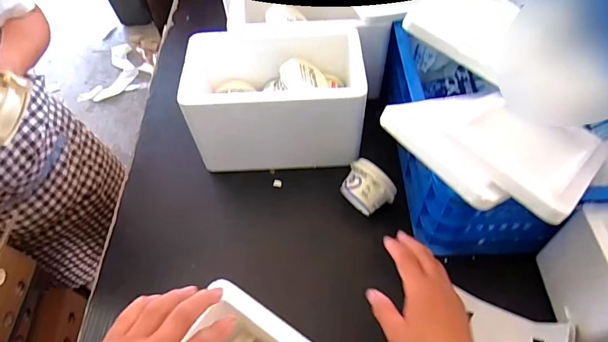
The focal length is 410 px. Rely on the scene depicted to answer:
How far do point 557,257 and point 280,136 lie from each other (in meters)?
0.445

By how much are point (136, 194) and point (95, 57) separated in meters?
1.769

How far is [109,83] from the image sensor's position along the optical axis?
6.739 ft

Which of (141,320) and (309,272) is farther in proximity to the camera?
(309,272)

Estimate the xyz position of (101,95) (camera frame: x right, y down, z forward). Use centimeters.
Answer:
(-99.5, -37.0, 200.9)

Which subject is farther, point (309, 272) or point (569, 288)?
point (309, 272)

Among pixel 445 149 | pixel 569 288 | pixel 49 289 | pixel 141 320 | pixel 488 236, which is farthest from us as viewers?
pixel 49 289

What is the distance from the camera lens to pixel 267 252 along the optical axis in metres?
0.672

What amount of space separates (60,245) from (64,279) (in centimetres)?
14.5

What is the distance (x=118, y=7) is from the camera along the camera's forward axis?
86.97 inches

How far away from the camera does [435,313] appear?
39.0 centimetres

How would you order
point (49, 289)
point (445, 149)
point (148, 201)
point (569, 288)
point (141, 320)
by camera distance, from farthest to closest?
point (49, 289) > point (148, 201) > point (569, 288) > point (445, 149) > point (141, 320)

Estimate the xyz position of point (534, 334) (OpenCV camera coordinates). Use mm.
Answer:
(315, 223, 558)

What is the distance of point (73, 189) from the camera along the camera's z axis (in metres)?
0.827

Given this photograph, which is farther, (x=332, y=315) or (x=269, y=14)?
(x=269, y=14)

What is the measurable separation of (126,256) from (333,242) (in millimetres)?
335

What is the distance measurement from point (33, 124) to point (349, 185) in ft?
1.852

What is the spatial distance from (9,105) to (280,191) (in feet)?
1.331

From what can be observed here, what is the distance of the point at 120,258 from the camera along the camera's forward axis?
2.153 feet

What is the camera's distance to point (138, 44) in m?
2.249

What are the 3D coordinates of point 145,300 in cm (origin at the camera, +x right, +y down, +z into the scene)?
(-14.5, 11.8, 37.3)

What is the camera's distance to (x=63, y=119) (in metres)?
0.805

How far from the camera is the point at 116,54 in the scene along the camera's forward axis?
84.70 inches
